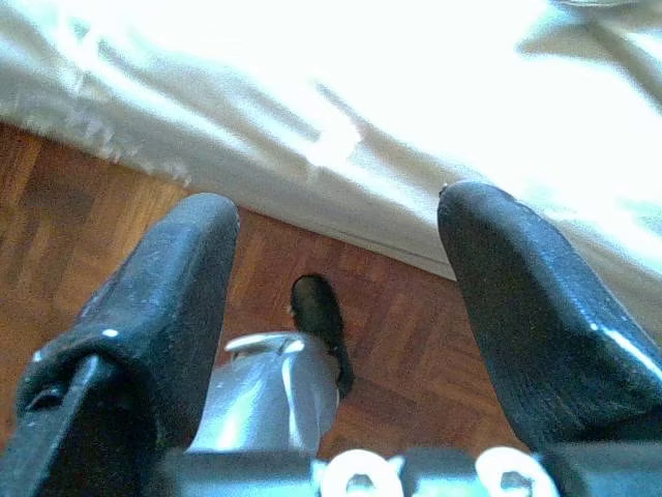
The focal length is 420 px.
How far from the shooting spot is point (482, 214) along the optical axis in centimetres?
8.0

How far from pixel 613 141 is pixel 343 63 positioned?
157 mm

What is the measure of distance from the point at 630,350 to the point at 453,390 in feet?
2.21

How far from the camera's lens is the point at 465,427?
66.7cm

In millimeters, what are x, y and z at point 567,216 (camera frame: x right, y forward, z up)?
(137, 237, 15)

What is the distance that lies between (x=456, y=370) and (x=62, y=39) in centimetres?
64.4

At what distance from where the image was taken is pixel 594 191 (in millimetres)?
230

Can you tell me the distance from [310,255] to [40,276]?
0.48m

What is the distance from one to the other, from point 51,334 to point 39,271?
4.43 inches

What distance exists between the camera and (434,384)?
0.67 m

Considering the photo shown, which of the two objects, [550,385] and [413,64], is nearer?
[550,385]

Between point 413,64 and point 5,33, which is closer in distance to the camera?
point 413,64

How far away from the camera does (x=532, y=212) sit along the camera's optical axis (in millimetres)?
74

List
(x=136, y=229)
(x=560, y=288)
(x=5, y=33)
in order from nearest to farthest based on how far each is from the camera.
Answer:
(x=560, y=288) < (x=5, y=33) < (x=136, y=229)

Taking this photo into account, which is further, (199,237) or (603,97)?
(603,97)

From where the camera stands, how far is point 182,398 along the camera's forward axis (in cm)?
6.4

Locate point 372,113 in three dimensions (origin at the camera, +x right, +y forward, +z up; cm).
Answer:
(2.5, 24.6, 7.7)

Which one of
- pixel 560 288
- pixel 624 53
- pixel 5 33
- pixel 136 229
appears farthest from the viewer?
pixel 136 229

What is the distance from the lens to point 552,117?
23.0cm

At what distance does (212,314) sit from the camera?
0.08 m

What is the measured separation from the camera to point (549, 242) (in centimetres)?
6.6

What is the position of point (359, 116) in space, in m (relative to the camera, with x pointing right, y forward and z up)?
(0.018, 0.249, 0.076)

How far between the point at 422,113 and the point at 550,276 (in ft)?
0.64
